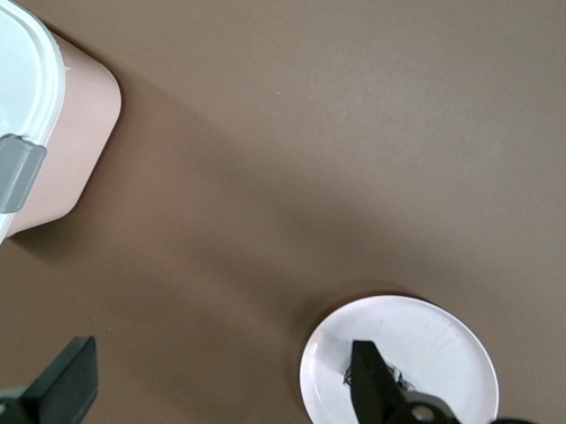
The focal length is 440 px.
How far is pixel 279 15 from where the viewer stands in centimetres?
43.1

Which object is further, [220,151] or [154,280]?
[154,280]

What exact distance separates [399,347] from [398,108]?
0.774 ft

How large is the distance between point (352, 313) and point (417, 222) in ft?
0.365

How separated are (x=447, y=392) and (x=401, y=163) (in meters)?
0.229

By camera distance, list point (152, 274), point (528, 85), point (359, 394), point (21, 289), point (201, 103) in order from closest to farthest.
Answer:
point (359, 394)
point (528, 85)
point (201, 103)
point (152, 274)
point (21, 289)

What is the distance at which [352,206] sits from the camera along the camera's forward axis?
0.440m

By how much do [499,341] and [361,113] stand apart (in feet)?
0.834

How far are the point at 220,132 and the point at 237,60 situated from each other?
0.078m

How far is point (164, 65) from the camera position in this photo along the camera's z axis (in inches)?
18.15

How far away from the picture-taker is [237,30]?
44.1 cm

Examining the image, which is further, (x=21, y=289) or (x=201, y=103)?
(x=21, y=289)

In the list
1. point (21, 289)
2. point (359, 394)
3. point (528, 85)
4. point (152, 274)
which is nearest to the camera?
point (359, 394)

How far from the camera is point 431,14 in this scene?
15.89 inches

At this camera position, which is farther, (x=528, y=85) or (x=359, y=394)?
(x=528, y=85)

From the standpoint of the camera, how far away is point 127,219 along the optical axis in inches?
19.39

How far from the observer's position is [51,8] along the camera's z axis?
0.480 metres

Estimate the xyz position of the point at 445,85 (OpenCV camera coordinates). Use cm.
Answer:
(15.1, -11.8, 40.9)

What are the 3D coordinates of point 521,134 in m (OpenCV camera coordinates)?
(0.216, -0.071, 0.402)

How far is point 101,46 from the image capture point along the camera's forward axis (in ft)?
1.553

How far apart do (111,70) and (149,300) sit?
26.8 cm

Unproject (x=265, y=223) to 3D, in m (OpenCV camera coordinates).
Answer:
(-0.019, 0.012, 0.461)

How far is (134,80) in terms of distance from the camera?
470mm
